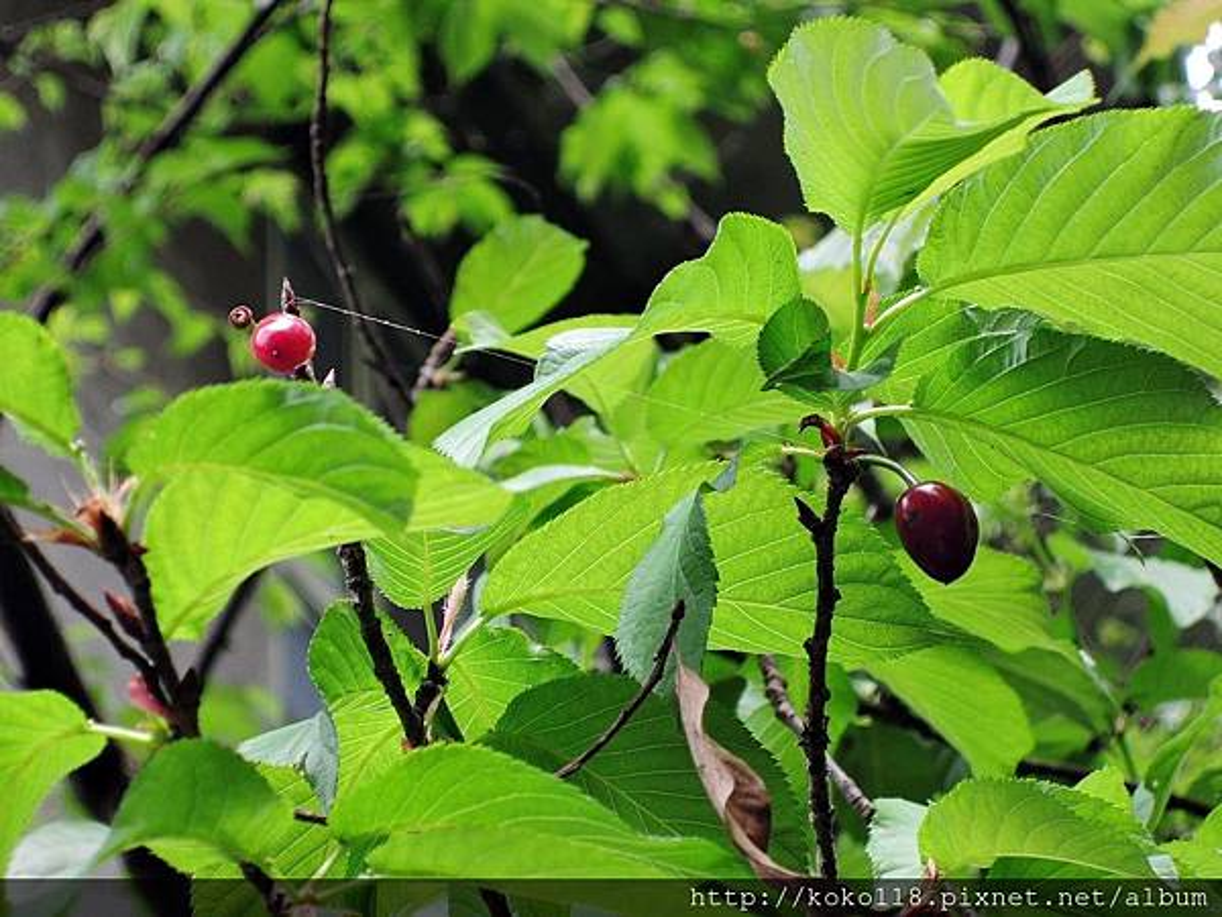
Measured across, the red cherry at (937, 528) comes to 1.1 cm.
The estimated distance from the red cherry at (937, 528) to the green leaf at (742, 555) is 2.9 cm.
